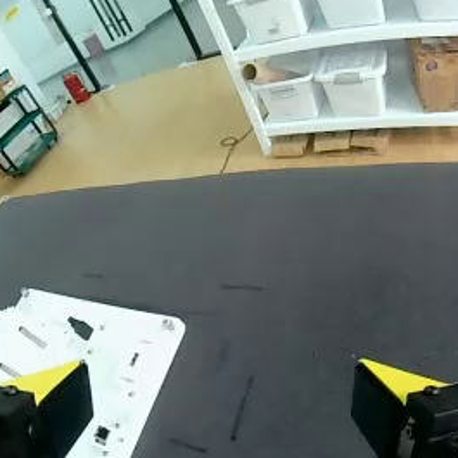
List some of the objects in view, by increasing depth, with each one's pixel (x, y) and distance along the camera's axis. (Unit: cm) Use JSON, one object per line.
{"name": "white storage bin", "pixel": [351, 80], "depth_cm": 127.3}
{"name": "cardboard box", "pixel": [375, 140], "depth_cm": 141.5}
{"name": "white storage bin", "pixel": [289, 99], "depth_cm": 144.6}
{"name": "cardboard box", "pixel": [337, 140], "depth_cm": 152.2}
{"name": "cardboard box", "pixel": [289, 146], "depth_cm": 162.7}
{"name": "red fire extinguisher", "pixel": [73, 82], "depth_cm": 323.6}

